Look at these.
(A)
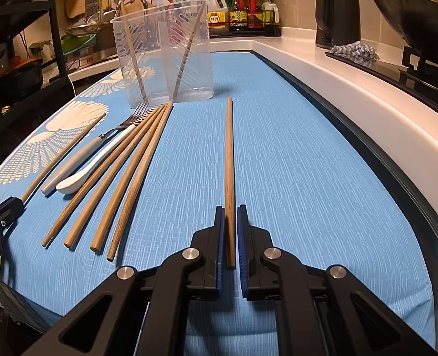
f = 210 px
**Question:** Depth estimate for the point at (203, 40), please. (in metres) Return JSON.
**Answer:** {"answer_m": 0.254}

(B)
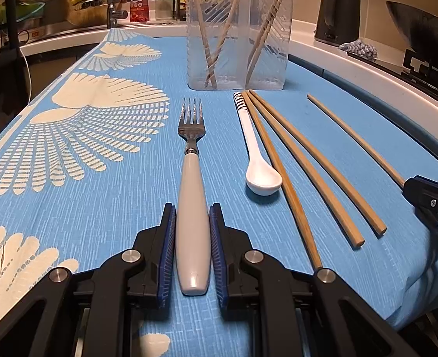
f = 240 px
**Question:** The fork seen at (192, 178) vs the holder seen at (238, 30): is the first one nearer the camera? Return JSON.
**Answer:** {"answer": true}

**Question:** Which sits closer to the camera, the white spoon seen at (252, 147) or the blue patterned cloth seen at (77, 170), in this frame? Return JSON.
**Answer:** {"answer": "blue patterned cloth"}

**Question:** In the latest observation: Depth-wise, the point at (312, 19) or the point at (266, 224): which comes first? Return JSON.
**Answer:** {"answer": "point at (266, 224)"}

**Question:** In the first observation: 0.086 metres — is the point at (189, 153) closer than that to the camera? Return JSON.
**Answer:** {"answer": false}

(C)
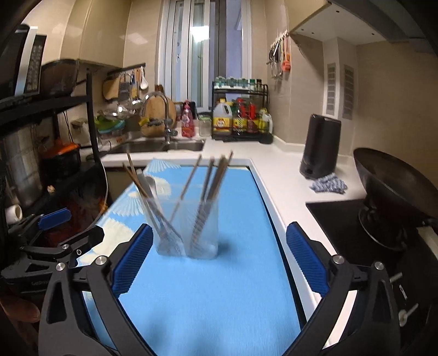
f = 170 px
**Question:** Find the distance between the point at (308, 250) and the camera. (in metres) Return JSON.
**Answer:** {"answer_m": 0.082}

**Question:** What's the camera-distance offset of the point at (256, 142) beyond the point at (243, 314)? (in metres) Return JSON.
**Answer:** {"answer_m": 0.892}

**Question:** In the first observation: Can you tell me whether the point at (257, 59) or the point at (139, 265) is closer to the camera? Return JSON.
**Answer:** {"answer": "point at (139, 265)"}

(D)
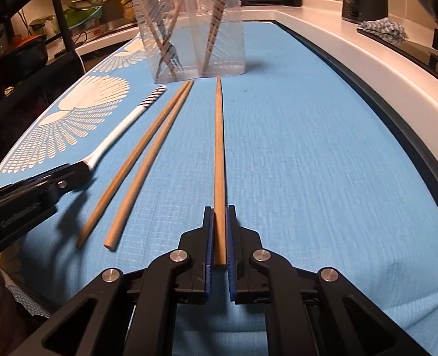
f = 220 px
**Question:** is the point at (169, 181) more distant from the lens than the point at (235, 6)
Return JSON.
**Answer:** {"answer": false}

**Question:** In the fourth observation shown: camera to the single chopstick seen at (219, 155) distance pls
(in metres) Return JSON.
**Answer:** {"answer_m": 0.169}

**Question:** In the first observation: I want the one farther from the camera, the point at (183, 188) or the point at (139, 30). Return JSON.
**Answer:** {"answer": "point at (139, 30)"}

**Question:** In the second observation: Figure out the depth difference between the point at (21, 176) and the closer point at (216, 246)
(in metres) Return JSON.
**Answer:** {"answer_m": 0.037}

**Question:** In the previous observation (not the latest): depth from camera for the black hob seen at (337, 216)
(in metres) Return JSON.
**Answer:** {"answer_m": 0.362}

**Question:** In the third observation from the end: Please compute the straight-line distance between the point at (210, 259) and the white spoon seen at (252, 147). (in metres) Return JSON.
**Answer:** {"answer_m": 0.102}

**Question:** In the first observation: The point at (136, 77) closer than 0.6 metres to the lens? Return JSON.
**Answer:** {"answer": true}

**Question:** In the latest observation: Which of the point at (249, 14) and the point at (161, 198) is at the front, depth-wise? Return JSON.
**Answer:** {"answer": "point at (161, 198)"}

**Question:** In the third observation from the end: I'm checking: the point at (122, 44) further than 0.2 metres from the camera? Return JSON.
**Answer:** {"answer": true}

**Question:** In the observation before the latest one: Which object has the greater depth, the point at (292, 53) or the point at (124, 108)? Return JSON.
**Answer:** {"answer": "point at (124, 108)"}

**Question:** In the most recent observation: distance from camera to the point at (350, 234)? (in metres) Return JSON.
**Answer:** {"answer_m": 0.112}

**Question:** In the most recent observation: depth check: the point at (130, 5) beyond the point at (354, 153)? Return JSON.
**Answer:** {"answer": true}

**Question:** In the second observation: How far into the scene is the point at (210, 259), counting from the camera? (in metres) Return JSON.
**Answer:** {"answer_m": 0.106}

